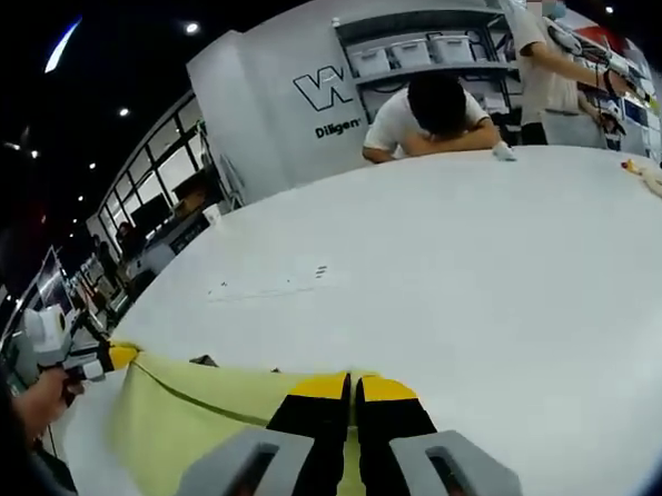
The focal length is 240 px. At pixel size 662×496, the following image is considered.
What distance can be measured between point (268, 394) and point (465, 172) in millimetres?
580

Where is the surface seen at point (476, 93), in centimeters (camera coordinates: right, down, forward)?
(141.5, -159.5, 164.5)

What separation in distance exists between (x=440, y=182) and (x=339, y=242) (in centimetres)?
28.1

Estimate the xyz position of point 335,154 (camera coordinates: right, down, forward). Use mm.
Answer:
(39, -1025, 2419)

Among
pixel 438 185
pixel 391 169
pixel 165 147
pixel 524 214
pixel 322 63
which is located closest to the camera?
pixel 524 214

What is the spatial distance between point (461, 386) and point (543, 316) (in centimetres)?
10.3

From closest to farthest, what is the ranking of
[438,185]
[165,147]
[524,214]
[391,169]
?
1. [524,214]
2. [438,185]
3. [391,169]
4. [165,147]

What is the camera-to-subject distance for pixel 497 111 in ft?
4.688

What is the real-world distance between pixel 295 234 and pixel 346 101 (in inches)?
87.63

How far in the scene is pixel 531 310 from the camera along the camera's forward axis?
0.488 feet

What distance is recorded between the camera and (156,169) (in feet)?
10.699

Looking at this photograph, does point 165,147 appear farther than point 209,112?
Yes

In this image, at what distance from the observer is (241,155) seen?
230.4 cm

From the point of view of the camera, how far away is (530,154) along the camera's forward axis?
0.499 meters

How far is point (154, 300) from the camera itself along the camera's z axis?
1.651 ft

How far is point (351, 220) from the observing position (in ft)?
1.462

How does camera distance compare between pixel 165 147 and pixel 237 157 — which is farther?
pixel 165 147

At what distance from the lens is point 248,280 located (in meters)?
0.383

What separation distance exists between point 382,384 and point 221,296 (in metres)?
0.353

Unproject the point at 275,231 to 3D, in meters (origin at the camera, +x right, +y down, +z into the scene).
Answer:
(-0.131, -0.039, 0.545)

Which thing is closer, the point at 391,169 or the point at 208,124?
the point at 391,169

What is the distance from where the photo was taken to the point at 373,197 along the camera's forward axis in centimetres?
51.9

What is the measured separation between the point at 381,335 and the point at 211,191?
2.723m
